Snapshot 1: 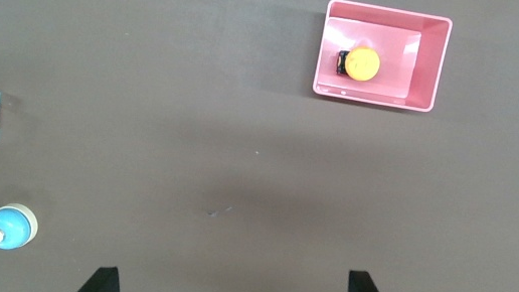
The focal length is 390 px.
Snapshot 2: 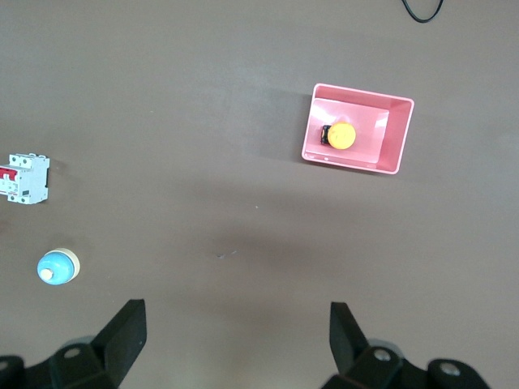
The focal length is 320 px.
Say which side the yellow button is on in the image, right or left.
right
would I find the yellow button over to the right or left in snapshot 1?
right
